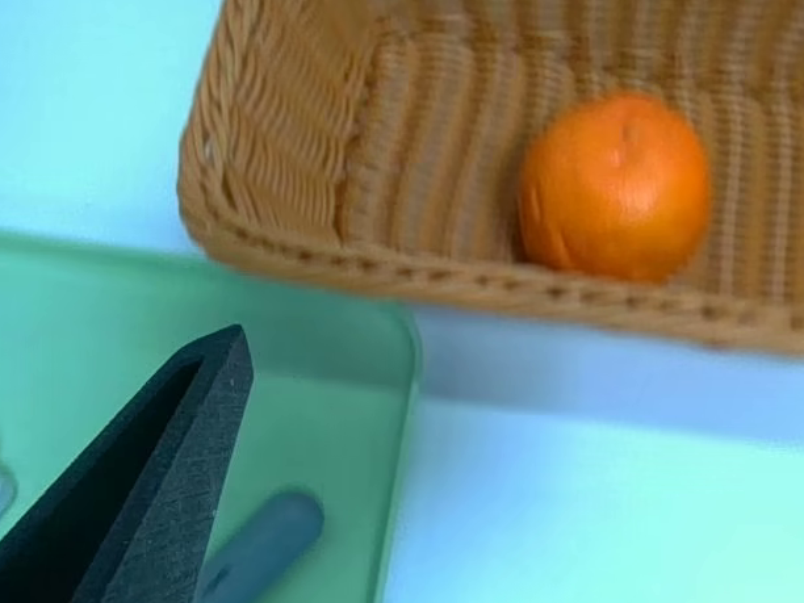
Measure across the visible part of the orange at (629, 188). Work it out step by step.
Physical size ≈ 7.1 cm
Edges: (518, 188), (711, 188)
Size in pixels = 711 - 518 = 193 px
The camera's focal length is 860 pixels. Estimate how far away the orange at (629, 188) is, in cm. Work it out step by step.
Distance from the camera = focal length * physical size / size in pixels = 860 * 7.1 / 193 = 31.6 cm
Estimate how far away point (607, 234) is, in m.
0.306
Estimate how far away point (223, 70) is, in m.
0.303
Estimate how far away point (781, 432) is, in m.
0.361
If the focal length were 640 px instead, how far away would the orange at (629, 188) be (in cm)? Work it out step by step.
Distance from the camera = focal length * physical size / size in pixels = 640 * 7.1 / 193 = 23.5 cm
